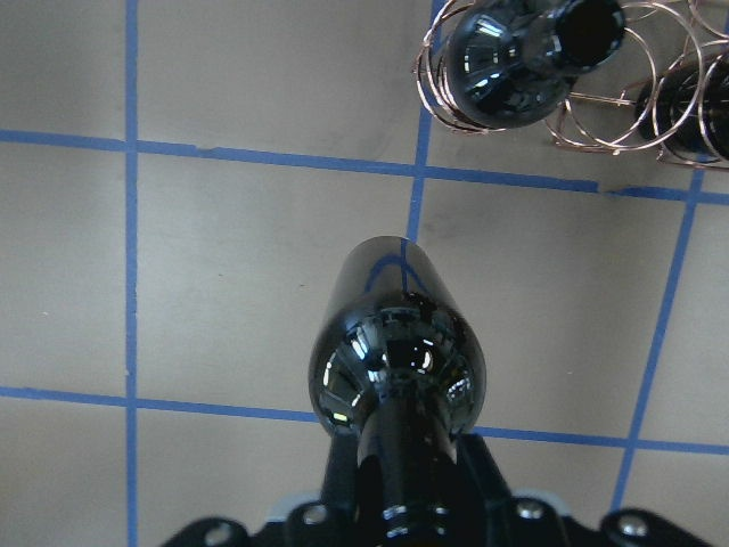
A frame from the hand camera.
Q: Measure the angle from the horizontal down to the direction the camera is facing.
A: 76 deg.
